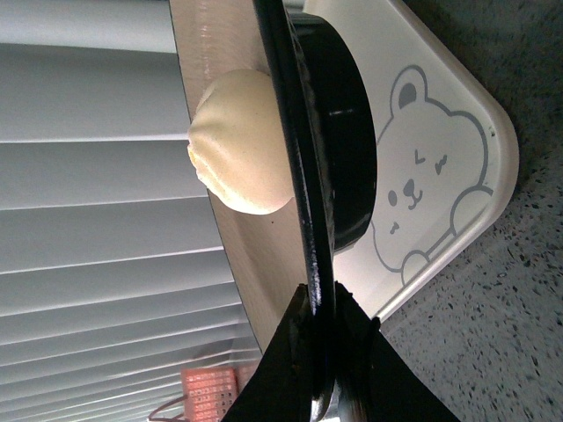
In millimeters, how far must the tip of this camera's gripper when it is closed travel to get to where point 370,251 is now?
154

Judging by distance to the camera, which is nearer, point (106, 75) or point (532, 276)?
point (532, 276)

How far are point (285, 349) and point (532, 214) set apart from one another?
4.50 inches

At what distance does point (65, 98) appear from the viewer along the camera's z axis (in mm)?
351

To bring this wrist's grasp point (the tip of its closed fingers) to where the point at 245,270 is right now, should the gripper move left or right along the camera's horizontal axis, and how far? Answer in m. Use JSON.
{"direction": "left", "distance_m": 0.031}

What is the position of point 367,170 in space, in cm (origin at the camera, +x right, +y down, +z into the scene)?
(2.5, -1.3, 10.4)

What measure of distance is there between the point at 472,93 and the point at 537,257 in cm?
7.0

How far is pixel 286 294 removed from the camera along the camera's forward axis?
0.175 metres

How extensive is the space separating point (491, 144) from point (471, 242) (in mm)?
43

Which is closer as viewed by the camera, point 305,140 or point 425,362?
point 305,140

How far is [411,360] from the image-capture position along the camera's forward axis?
0.211 m

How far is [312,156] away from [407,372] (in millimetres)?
45

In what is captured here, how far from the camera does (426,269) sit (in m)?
0.180

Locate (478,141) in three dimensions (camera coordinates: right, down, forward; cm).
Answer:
(8.2, -3.1, 14.6)

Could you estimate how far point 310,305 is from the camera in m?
0.083

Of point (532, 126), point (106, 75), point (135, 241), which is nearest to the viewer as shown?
point (532, 126)

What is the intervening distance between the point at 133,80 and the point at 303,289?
1.181 feet

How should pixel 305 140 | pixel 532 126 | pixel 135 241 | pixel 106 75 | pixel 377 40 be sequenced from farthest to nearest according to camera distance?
pixel 135 241, pixel 106 75, pixel 377 40, pixel 532 126, pixel 305 140

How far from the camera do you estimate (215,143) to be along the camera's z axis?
139mm

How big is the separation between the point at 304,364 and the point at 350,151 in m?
0.059

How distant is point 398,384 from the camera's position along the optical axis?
64mm

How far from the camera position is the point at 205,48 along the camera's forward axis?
207 mm

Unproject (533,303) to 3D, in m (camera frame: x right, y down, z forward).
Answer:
(0.096, 0.034, 0.133)

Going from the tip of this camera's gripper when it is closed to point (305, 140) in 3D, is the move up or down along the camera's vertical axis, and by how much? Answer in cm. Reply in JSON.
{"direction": "up", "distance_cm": 3.6}

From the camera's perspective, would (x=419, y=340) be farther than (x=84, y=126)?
No

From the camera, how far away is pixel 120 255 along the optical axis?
0.589 m

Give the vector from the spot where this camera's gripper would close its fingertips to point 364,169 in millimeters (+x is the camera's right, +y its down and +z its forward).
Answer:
(17, -36, 3)
